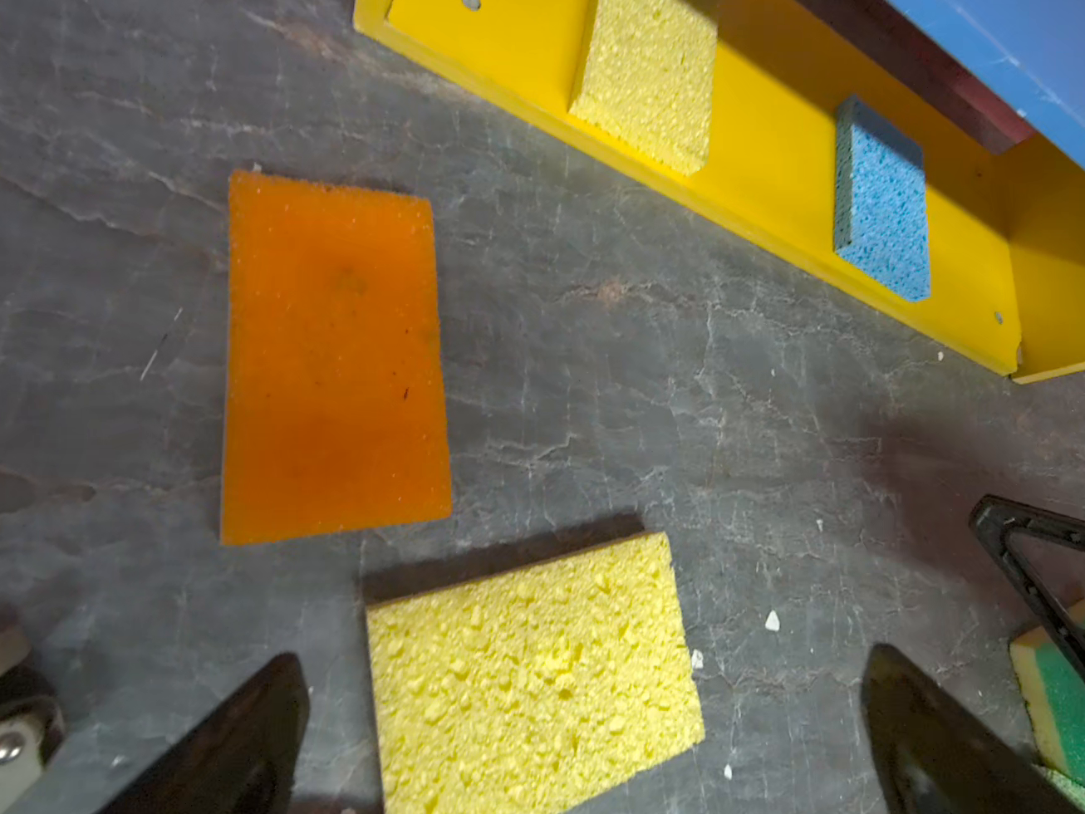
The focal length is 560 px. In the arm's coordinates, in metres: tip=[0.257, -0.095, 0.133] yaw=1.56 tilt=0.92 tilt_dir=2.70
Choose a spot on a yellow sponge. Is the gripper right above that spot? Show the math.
Yellow sponge: pixel (537, 698)
Spot straight below the gripper: (427, 624)
Gap right in the image ≈ 0.040 m
Gap up in the image ≈ -0.024 m
Image right, in the arm's axes = (cos(yaw), sin(yaw)) = (cos(1.56), sin(1.56)) = (0.011, 1.000)
Image up, in the arm's axes = (-sin(yaw), cos(yaw)) = (-1.000, 0.011)
Move = gap right × image right + gap up × image up = 0.040 × (0.011, 1.000) + (-0.024) × (-1.000, 0.011) = (0.024, 0.040) m
New position = tip + move = (0.257, -0.095) + (0.024, 0.040) = (0.281, -0.055) m
Length of the move = √(0.024² + 0.040²) = 0.047 m
Lined up (within 0.02 m)? 0.047 ≥ 0.02, so no
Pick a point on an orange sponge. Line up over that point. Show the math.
Orange sponge: pixel (338, 458)
Spot straight below the gripper: (427, 624)
Gap right in the image ≈ -0.035 m
Gap up in the image ≈ 0.049 m
Image right, in the arm's axes = (cos(yaw), sin(yaw)) = (cos(1.56), sin(1.56)) = (0.011, 1.000)
Image up, in the arm's axes = (-sin(yaw), cos(yaw)) = (-1.000, 0.011)
Move = gap right × image right + gap up × image up = -0.035 × (0.011, 1.000) + 0.049 × (-1.000, 0.011) = (-0.049, -0.034) m
New position = tip + move = (0.257, -0.095) + (-0.049, -0.034) = (0.208, -0.129) m
Length of the move = √((-0.049)² + (-0.034)²) = 0.060 m
Already lined up (within 0.02 m)? 0.060 ≥ 0.02, so no
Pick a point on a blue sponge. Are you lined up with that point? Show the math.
Blue sponge: pixel (881, 206)
Spot straight below the gripper: (427, 624)
Gap right in the image ≈ 0.271 m
Gap up in the image ≈ 0.224 m
Image right, in the arm's axes = (cos(yaw), sin(yaw)) = (cos(1.56), sin(1.56)) = (0.011, 1.000)
Image up, in the arm's axes = (-sin(yaw), cos(yaw)) = (-1.000, 0.011)
Move = gap right × image right + gap up × image up = 0.271 × (0.011, 1.000) + 0.224 × (-1.000, 0.011) = (-0.221, 0.273) m
New position = tip + move = (0.257, -0.095) + (-0.221, 0.273) = (0.036, 0.178) m
Length of the move = √((-0.221)² + 0.273²) = 0.351 m
Lined up (within 0.02 m)? 0.351 ≥ 0.02, so no
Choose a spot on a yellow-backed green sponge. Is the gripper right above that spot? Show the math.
Yellow-backed green sponge: pixel (1081, 742)
Spot straight below the gripper: (427, 624)
Gap right in the image ≈ 0.388 m
Gap up in the image ≈ -0.077 m
Image right, in the arm's axes = (cos(yaw), sin(yaw)) = (cos(1.56), sin(1.56)) = (0.011, 1.000)
Image up, in the arm's axes = (-sin(yaw), cos(yaw)) = (-1.000, 0.011)
Move = gap right × image right + gap up × image up = 0.388 × (0.011, 1.000) + (-0.077) × (-1.000, 0.011) = (0.081, 0.387) m
New position = tip + move = (0.257, -0.095) + (0.081, 0.387) = (0.338, 0.292) m
Length of the move = √(0.081² + 0.387²) = 0.395 m
Lined up (within 0.02 m)? 0.395 ≥ 0.02, so no
